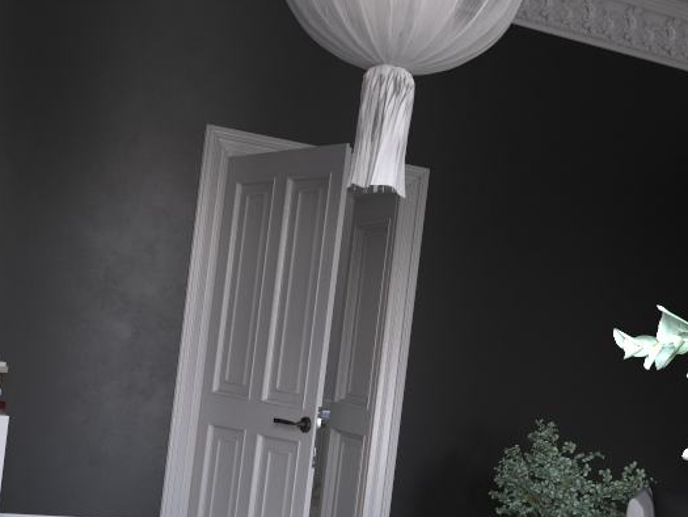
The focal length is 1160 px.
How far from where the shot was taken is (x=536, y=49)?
740cm

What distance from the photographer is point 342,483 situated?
727cm

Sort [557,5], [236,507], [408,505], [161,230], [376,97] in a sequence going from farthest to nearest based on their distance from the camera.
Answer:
[557,5]
[408,505]
[161,230]
[236,507]
[376,97]

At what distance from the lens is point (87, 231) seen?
20.6 ft

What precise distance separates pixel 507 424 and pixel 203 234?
7.47 ft

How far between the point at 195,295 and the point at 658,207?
3225 mm

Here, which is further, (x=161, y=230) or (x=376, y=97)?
(x=161, y=230)

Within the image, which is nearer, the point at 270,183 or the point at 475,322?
the point at 270,183

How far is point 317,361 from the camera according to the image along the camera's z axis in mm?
5675

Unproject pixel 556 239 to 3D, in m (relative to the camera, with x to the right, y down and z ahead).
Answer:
(1.36, -0.12, 7.41)

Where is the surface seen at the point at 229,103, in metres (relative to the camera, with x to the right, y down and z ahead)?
(-0.63, -0.86, 6.61)

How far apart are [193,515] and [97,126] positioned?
7.10 ft

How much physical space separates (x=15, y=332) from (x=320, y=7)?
3267 mm

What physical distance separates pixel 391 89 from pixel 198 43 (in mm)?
3163

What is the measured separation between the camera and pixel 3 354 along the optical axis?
20.0 ft

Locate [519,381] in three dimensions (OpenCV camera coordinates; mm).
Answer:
(1111, 773, 7277)

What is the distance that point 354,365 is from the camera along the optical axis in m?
7.37

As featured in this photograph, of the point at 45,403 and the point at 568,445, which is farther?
the point at 568,445

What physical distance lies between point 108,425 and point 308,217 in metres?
1.59

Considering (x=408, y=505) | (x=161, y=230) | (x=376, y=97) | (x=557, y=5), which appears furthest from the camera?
(x=557, y=5)

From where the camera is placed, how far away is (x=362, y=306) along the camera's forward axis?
7.39m

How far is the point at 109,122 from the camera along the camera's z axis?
6.35 meters

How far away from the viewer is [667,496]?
6143mm
